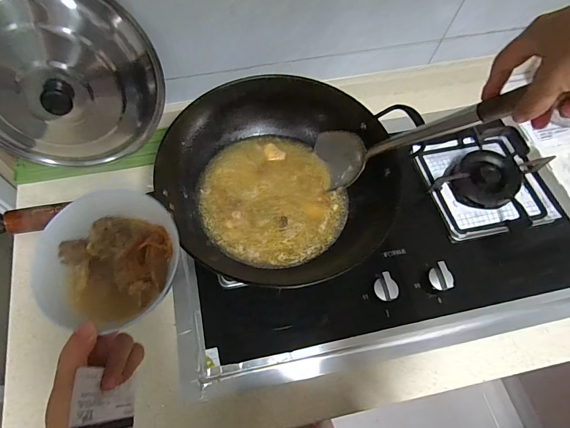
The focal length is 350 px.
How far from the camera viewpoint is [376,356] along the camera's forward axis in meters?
0.566

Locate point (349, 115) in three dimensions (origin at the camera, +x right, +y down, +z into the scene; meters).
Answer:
(0.098, -0.155, 0.587)

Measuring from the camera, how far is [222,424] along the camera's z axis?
48.8cm

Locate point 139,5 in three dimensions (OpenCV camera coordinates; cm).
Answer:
(-21.6, -30.5, 51.4)

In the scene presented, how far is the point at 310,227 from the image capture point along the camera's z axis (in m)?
0.562

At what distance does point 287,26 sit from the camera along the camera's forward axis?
2.062 ft

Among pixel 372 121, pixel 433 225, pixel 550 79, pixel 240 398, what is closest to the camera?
pixel 550 79

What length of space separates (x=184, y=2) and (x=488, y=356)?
71.9 centimetres

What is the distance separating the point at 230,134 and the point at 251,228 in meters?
0.181

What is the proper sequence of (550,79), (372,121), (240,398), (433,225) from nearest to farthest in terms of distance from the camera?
(550,79) → (240,398) → (372,121) → (433,225)

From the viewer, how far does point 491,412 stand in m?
1.265

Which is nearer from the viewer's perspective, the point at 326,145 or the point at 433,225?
the point at 326,145

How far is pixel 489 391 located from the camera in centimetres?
130.0

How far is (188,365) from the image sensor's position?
52.7 cm

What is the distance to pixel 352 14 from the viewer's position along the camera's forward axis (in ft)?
2.216

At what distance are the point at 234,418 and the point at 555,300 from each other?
58.3cm

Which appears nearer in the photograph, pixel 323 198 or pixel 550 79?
pixel 550 79

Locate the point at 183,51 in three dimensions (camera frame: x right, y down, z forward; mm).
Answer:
(-171, -267, 582)

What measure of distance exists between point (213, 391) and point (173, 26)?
56.3 centimetres

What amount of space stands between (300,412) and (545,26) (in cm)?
52.0

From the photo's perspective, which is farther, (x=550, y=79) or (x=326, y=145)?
(x=326, y=145)

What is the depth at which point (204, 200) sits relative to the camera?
564 mm

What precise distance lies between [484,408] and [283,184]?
1.193 m
